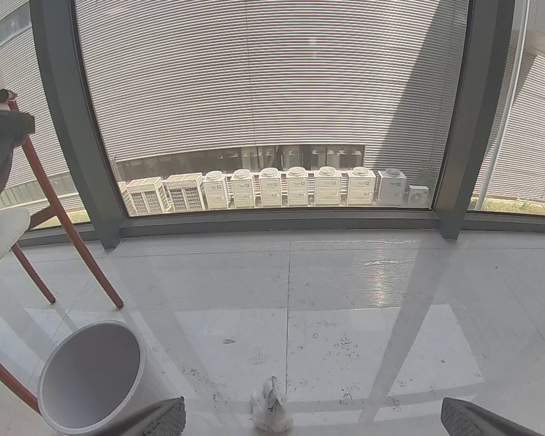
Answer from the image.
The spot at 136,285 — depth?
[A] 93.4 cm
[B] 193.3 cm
A
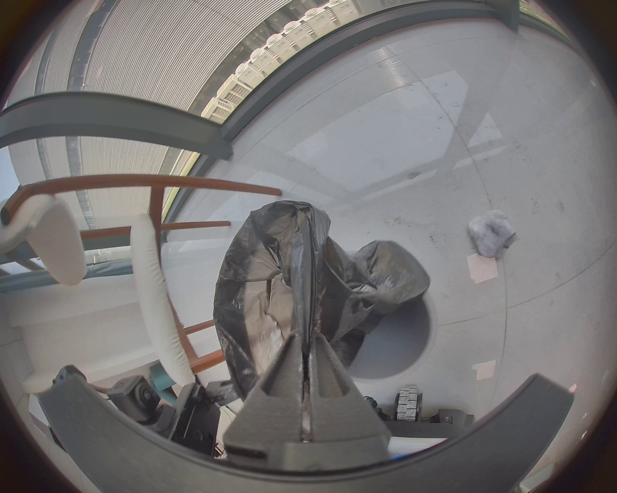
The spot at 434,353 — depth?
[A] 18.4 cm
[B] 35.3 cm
B
